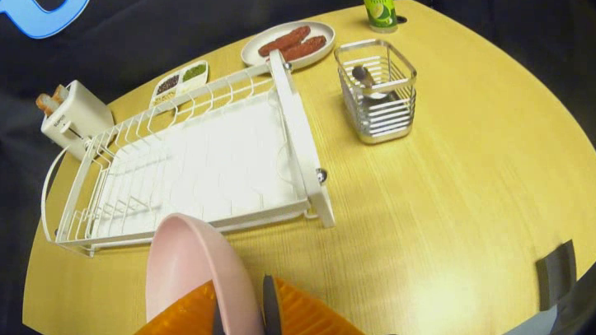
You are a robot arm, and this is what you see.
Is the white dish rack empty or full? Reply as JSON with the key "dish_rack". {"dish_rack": "empty"}
Please tell me the depth of point (333, 278) as seen from the camera. Measure in millimetres. Just the number. 245
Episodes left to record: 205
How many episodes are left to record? There are 205 episodes left to record.
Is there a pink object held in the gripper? Yes, the gripper is holding a pink object.
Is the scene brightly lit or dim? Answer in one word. Bright
is the white dish rack near (194, 160) further away than 300 millimetres from cam Yes.
